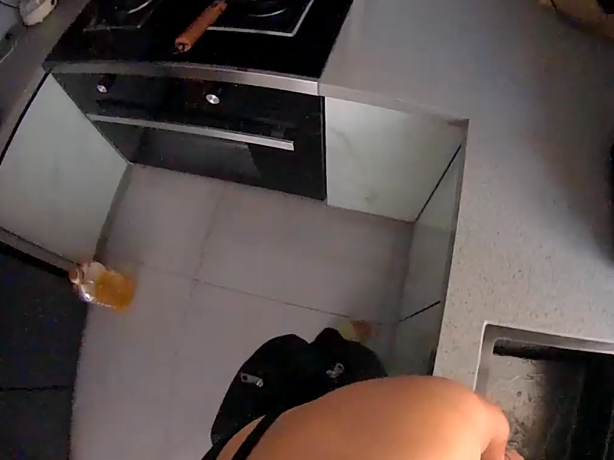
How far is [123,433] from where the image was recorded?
1.157 metres

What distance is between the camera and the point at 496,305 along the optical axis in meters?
0.575

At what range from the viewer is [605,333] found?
537 mm

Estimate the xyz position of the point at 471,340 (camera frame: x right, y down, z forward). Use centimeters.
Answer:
(26.7, 18.5, 56.1)

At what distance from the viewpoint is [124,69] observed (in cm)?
80.0

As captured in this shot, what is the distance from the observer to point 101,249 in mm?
1429

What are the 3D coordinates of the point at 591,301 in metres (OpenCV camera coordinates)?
(0.534, 0.136, 0.559)

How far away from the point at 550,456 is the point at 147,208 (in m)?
1.608

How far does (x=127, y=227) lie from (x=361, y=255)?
968mm

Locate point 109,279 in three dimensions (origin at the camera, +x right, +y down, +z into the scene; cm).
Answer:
(-72.4, 16.5, 122.5)

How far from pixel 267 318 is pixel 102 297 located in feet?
2.120

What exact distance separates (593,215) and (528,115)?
0.835 ft

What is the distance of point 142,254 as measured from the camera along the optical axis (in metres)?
1.469

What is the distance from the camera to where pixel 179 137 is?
52.58 inches

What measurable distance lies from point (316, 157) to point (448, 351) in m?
0.684

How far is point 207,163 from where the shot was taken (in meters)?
1.363

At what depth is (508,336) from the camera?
566 millimetres

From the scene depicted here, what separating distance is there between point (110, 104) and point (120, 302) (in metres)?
0.751
